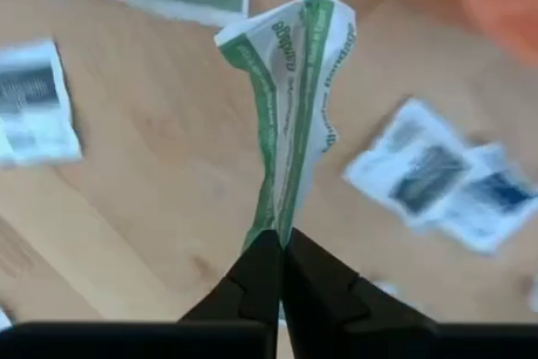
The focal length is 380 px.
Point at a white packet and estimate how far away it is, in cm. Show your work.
Pixel: (12, 80)
Edges: (5, 48), (32, 164)
Apparent size = √((32 - 5)² + (164 - 48)²) = 119 px
Actual size ≈ 5.7 cm
Distance from the camera = focal length × actual size / apparent size = 380 × 5.7 / 119 = 18.2 cm
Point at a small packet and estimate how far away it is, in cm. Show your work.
Pixel: (494, 204)
Edges: (456, 238), (516, 169)
Apparent size = √((516 - 456)² + (238 - 169)²) = 91 px
Actual size ≈ 4.4 cm
Distance from the camera = focal length × actual size / apparent size = 380 × 4.4 / 91 = 18.4 cm
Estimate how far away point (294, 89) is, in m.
0.10
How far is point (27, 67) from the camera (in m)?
0.18
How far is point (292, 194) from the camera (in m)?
0.10
